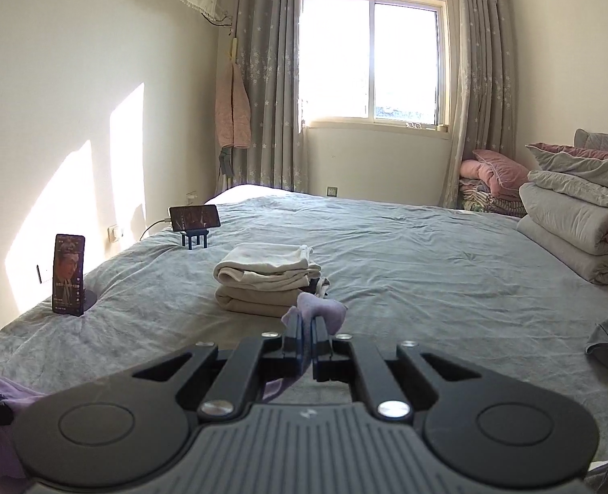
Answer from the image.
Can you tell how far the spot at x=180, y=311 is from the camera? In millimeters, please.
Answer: 536
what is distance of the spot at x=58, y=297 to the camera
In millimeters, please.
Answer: 468
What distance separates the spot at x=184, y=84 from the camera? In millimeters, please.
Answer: 1956
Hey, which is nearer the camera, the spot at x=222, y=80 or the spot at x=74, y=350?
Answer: spot at x=74, y=350
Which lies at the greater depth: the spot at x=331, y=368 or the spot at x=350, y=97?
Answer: spot at x=350, y=97
